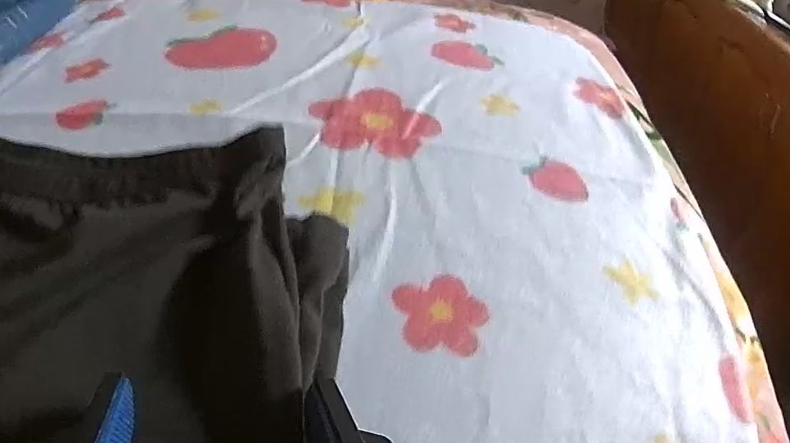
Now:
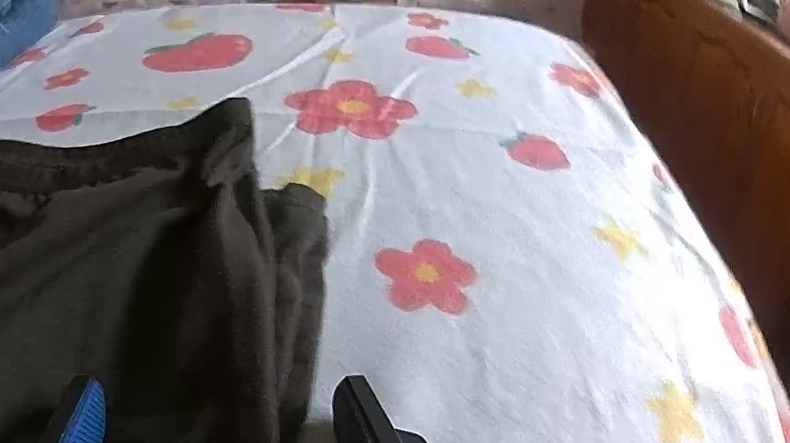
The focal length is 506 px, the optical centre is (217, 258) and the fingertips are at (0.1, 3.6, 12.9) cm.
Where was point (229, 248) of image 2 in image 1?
[258, 285]
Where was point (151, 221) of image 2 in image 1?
[181, 247]
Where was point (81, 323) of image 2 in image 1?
[109, 344]
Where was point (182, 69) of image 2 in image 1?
[205, 67]
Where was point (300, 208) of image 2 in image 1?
[323, 243]
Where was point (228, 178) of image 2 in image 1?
[257, 208]
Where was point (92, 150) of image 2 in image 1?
[120, 162]
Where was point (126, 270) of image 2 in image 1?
[155, 296]
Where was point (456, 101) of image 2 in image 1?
[479, 119]
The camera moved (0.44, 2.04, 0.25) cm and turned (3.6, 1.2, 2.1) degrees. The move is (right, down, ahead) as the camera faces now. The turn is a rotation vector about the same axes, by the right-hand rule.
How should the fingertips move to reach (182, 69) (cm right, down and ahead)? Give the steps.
Match in image 1: (205, 67)
Lens distortion: small
Without the rotation = (205, 67) rotated by (-3.6, -1.2, -2.1) degrees = (188, 103)
Parallax in y = 103 - 69 = 34 px
Pixels from centre = 103 - 258 = -155 px
Depth = (focal length * move down - pixels from centre * move ahead) / parallax = (506 * 2.04 - (-155) * 0.25) / 34 = (1032.24 - (-38.75)) / 34 = 1070.99 / 34 = 31.5 cm
Right of the camera ~ -2.3 cm
Down from the camera ~ -12.4 cm
From the fingertips = (right, down, depth) - fingertips = (-2.3, -12.4, 31.5) - (0.1, 3.6, 12.9) = (-2.4, -16.0, 18.6) cm
Between the fingers? no
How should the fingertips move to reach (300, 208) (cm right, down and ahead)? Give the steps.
Match in image 1: (323, 243)
Lens distortion: small
Without the rotation = (323, 243) rotated by (-3.6, -1.2, -2.1) degrees = (312, 271)
Parallax in y = 271 - 208 = 63 px
Pixels from centre = 271 - 258 = 13 px
Depth = (focal length * move down - pixels from centre * move ahead) / parallax = (506 * 2.04 - 13 * 0.25) / 63 = (1032.24 - 3.25) / 63 = 1028.99 / 63 = 16.3 cm
Right of the camera = (x - centre x) * depth / focal length = (300 - 217) * 16.3 / 506 = 2.7 cm
Down from the camera = (y - centre y) * depth / focal length = (208 - 258) * 16.3 / 506 = -1.6 cm
From the fingertips = (right, down, depth) - fingertips = (2.7, -1.6, 16.3) - (0.1, 3.6, 12.9) = (2.6, -5.2, 3.4) cm
Between the fingers? no
